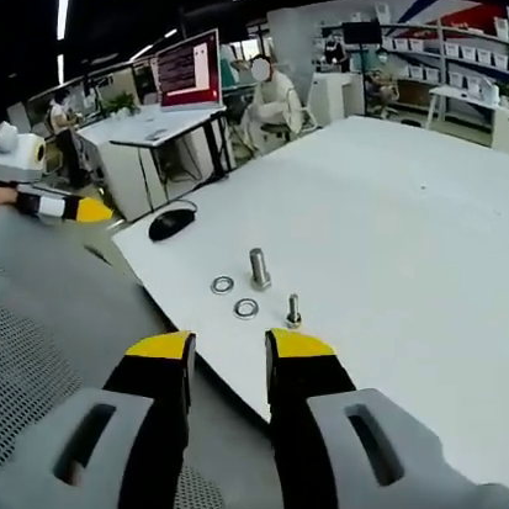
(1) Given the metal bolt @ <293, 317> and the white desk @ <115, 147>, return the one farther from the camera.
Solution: The white desk.
